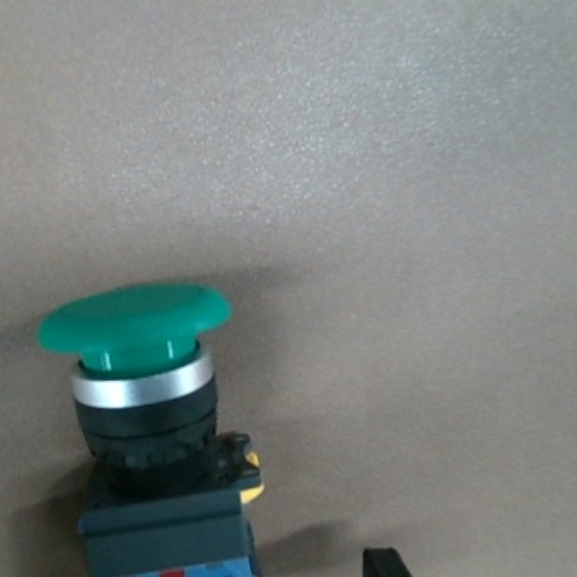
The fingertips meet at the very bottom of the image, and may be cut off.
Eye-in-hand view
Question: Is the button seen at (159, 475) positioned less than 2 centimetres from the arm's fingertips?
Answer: No.

